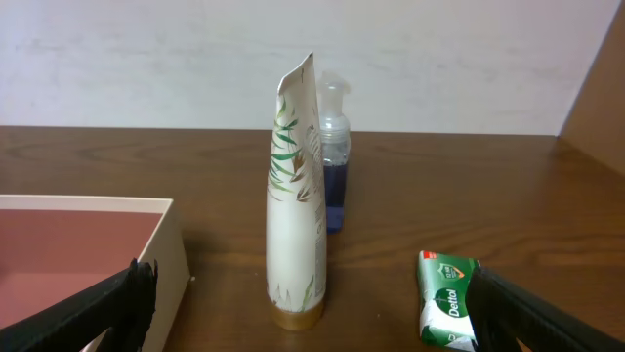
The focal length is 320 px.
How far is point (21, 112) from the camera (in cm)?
57.0
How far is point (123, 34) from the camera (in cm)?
51.1
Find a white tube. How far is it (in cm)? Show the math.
Location: (296, 196)
Edges: (267, 191), (323, 191)
Size in pixels = 323 − 267 = 56 px
Real size ≈ 3.8 cm
Depth = focal length × real size / size in pixels = 320 × 3.8 / 56 = 21.7 cm
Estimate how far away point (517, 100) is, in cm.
60.0
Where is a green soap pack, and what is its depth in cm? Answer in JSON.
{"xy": [448, 313], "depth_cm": 25.0}
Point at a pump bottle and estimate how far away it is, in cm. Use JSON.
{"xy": [332, 147], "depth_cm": 32.0}
